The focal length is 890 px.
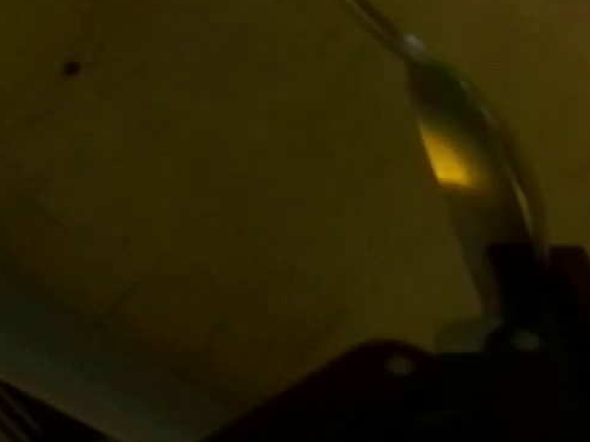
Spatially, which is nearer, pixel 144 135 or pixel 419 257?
pixel 144 135

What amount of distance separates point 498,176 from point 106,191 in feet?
0.291

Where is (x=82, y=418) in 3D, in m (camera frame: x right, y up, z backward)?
(-0.042, -0.039, -0.182)

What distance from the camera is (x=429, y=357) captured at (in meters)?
0.123

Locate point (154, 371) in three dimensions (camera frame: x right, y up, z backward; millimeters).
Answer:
(-34, -36, -220)

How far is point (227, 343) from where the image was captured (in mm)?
225

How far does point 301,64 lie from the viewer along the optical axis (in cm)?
19.1

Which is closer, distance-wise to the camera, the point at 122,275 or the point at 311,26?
the point at 311,26

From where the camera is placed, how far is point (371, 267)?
219 mm

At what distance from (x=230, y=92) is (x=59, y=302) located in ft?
0.214

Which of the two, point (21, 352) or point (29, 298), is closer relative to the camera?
point (21, 352)

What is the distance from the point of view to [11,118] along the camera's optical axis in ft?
0.625

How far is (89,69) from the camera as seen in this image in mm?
187

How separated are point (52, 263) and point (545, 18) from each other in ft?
0.406

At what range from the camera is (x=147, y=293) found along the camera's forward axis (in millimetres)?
215

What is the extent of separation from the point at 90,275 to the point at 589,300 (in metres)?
0.118

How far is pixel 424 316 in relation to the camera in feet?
0.749

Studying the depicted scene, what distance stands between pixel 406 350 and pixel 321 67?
8.9 centimetres

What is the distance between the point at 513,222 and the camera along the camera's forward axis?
0.161 metres

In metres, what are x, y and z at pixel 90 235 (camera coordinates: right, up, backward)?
(-0.046, -0.003, -0.206)
